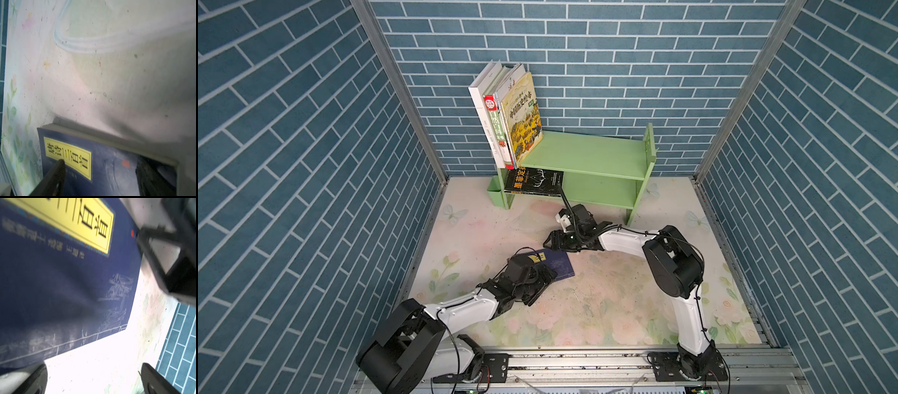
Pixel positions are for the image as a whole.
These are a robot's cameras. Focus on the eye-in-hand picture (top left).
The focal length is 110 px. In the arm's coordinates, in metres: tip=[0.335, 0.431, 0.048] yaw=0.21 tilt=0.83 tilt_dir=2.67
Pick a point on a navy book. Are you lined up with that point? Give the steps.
Navy book: pixel (109, 161)
Where the gripper would land if lowered straight down: (109, 155)
Error right in the image ≈ 0.000 m
Error up in the image ≈ -0.006 m
Image right, in the arm's axes = (cos(yaw), sin(yaw)) = (cos(0.21), sin(0.21)) = (0.978, 0.208)
Image up, in the arm's axes = (-sin(yaw), cos(yaw)) = (-0.208, 0.978)
Move = error right × image right + error up × image up = 0.000 × (0.978, 0.208) + (-0.006) × (-0.208, 0.978) = (0.001, -0.006) m
Goal = tip + move = (0.335, 0.431) + (0.001, -0.006) = (0.336, 0.425) m
Length of the move = √(0.001² + (-0.006)²) = 0.006 m
Lined up (within 0.02 m)? 0.006 < 0.02, so yes
